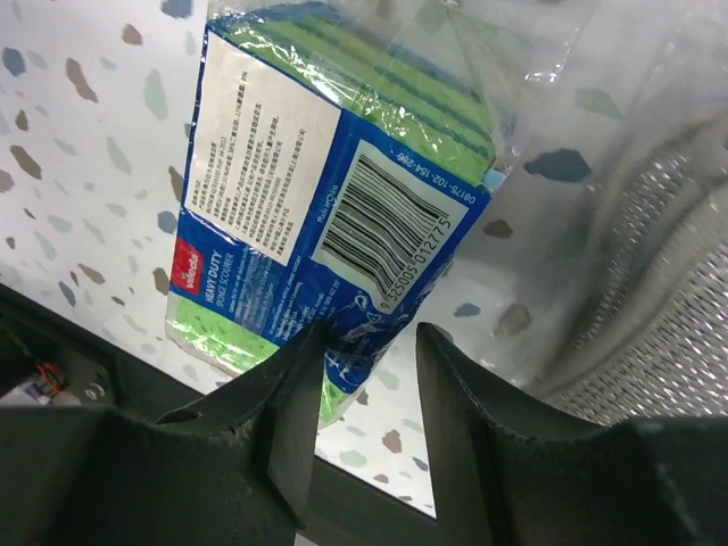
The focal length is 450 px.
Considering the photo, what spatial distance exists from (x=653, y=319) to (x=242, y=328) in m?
0.120

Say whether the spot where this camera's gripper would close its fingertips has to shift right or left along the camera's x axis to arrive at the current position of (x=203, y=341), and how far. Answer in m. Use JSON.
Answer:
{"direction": "left", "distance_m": 0.061}

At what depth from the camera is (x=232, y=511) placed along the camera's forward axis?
0.200 feet

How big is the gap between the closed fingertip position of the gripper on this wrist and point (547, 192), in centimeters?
7.7

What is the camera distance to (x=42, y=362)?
349 millimetres

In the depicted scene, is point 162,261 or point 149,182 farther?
point 162,261

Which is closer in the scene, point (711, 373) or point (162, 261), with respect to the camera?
point (711, 373)

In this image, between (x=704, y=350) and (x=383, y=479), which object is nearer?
(x=704, y=350)

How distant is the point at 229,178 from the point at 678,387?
0.404 ft

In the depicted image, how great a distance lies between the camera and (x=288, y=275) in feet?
0.427

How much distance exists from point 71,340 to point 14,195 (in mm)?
116

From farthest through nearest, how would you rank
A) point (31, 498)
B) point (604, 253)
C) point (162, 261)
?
point (162, 261) > point (604, 253) > point (31, 498)

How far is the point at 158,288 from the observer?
0.866 ft

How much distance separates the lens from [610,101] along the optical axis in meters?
0.130

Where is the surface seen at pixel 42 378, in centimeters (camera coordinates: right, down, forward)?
(-26.8, 8.0, 35.9)

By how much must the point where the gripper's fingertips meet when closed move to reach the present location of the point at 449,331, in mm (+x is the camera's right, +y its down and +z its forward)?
(35, 5, 49)

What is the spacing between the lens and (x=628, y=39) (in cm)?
12.0

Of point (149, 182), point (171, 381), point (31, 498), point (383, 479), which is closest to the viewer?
point (31, 498)

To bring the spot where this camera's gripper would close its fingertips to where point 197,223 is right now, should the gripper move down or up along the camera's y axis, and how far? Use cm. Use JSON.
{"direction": "up", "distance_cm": 3.4}

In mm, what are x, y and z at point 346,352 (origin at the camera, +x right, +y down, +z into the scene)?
(-8, 23, 140)

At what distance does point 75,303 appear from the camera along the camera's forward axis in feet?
1.025

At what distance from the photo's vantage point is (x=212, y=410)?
3.00 inches

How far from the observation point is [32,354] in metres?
0.342

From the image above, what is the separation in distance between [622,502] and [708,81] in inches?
5.17

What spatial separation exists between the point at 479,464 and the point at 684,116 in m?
0.120

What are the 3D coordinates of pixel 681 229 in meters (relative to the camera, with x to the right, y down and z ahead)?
(0.066, -0.011, 0.095)
